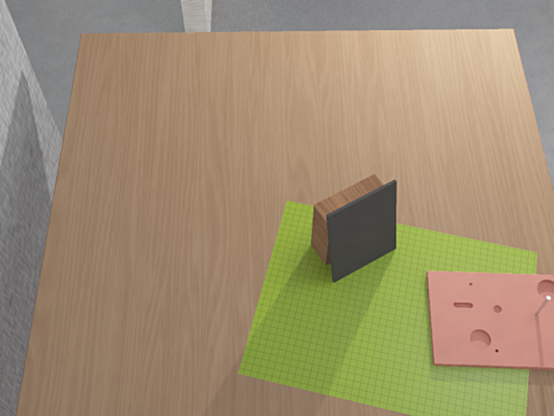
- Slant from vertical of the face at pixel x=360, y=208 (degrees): 13°
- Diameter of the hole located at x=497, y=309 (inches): 0.4 in
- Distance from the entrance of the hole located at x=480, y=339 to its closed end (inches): 0.2 in
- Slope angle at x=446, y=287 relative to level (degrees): 0°
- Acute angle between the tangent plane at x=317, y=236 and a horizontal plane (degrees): 90°
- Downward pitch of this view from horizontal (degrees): 58°
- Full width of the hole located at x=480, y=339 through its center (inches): 1.0 in
